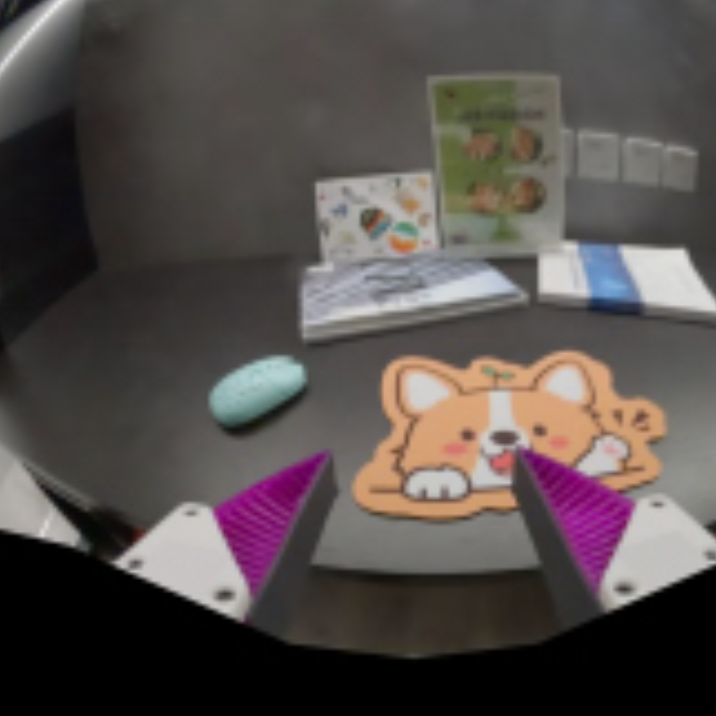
Operator: Tell me which of the illustrated card located at (495,148) and the pale mint-green mouse located at (260,389) sits nearer to the lens.
Robot: The pale mint-green mouse
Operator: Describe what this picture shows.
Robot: A gripper with two purple-ribbed fingers reaches over a dark table holding a cartoon animal mat, a rounded pale teal object, some booklets and two upright printed cards.
Operator: For this image, determine the depth of the point located at (633,277).
Robot: 47 cm
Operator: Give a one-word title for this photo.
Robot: Tabletop
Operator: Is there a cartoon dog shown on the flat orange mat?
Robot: Yes, there is.
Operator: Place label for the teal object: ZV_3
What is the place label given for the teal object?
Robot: The place label for the teal object is ZV_3.
Operator: Tell me the distance between the camera and the flat booklet located at (406,291).
Robot: 53 cm
